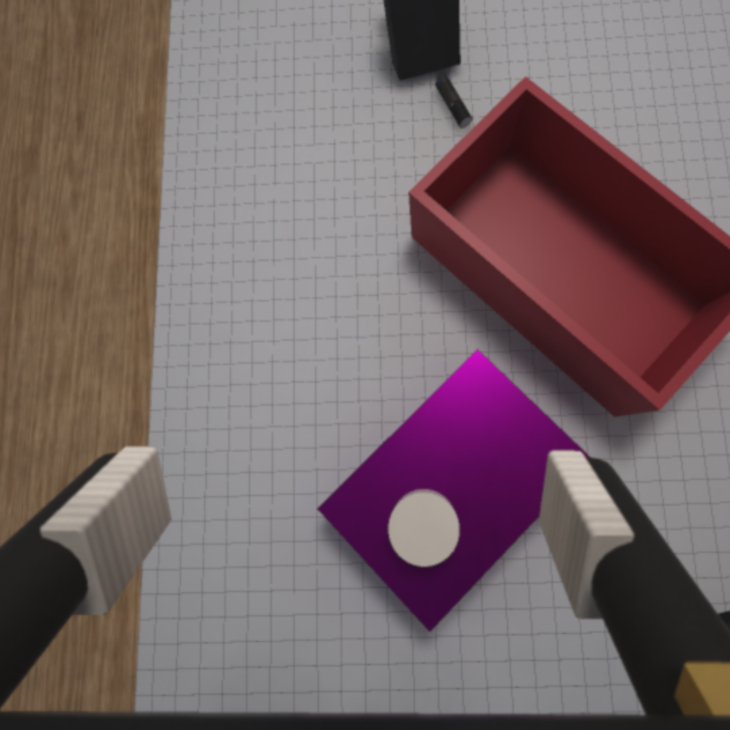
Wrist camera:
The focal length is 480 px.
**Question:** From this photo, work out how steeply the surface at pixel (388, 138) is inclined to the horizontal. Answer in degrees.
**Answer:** around 0°

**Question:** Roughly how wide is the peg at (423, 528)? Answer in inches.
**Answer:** around 1.9 in

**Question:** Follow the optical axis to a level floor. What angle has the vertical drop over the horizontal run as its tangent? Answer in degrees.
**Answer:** around 78°

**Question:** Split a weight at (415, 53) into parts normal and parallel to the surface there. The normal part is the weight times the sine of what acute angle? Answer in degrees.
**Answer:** around 19°

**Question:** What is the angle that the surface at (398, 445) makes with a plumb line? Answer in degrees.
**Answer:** around 90°

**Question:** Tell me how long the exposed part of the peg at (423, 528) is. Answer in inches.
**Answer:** around 1.0 in

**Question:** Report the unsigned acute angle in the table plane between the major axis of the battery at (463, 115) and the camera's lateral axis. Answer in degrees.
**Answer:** around 64°

